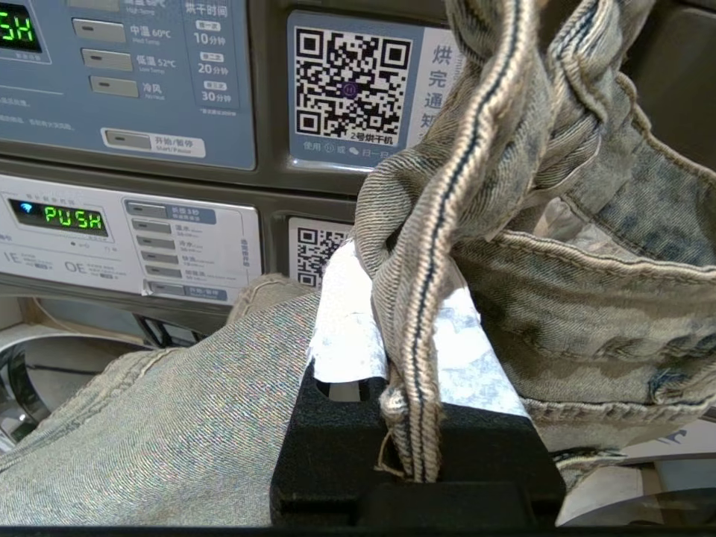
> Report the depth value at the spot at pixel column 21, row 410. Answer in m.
0.611 metres
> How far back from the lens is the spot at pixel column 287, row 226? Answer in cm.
33.9 centimetres
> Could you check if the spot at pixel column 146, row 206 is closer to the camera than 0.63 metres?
yep
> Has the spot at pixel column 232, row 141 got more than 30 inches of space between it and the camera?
nope
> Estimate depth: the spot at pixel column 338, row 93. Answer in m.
0.269 metres
